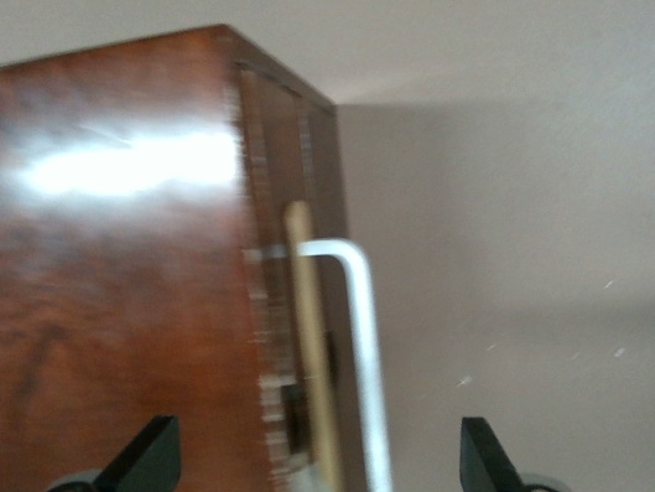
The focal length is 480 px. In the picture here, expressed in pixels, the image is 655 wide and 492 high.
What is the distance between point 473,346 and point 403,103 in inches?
7.94

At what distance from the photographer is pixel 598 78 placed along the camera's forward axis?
338mm

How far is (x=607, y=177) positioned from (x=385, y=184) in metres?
0.165

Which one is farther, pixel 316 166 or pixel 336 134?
pixel 336 134

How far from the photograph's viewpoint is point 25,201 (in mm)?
214

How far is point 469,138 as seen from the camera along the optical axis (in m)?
0.364

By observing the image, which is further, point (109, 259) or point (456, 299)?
point (456, 299)

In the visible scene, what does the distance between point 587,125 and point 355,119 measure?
0.172 meters

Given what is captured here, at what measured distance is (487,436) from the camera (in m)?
0.132

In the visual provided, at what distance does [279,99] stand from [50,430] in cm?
19.3

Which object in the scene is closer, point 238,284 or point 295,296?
point 238,284

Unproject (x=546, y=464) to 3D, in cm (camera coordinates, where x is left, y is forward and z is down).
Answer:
(-18.2, 38.4, 18.1)

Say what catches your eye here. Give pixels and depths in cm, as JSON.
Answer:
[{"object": "drawer", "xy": [301, 329], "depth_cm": 24.4}]

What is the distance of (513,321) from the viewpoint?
374 millimetres

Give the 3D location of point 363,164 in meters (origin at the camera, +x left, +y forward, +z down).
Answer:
(-0.029, 0.386, -0.065)

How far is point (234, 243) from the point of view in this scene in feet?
0.642

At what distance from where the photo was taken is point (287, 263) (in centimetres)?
23.2

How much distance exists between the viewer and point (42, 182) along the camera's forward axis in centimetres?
21.1
